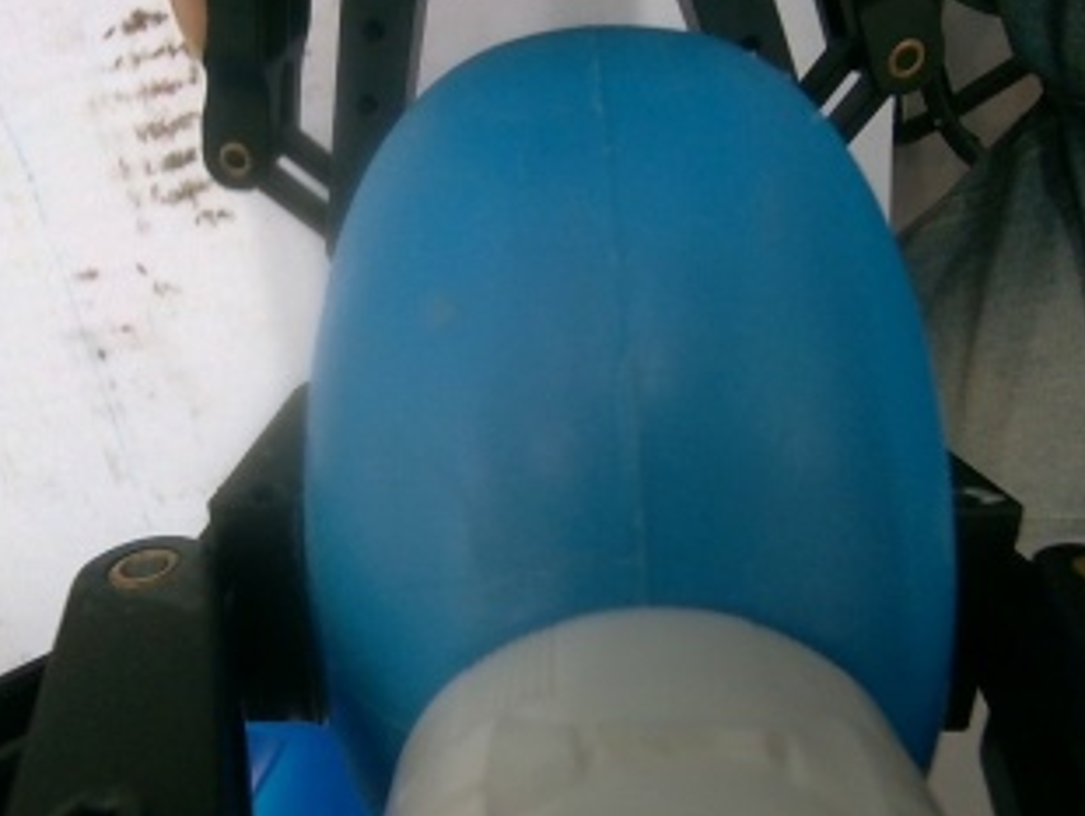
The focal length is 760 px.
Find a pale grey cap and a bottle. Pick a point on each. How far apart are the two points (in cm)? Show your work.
Pale grey cap: at (656, 730), depth ≈ 5.1 cm
Bottle: at (621, 330), depth ≈ 6.7 cm
Gap in the image plane ≈ 2.8 cm
Depth gap = 6.7 - 5.1 = 1.6 cm
Straight-line distance = sqrt(gap in the image plane^2 + depth gap^2) = sqrt(2.8^2 + 1.6^2) = 3.2 cm
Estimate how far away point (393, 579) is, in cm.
6.8
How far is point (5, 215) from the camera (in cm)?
28.4
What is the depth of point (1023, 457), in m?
0.370
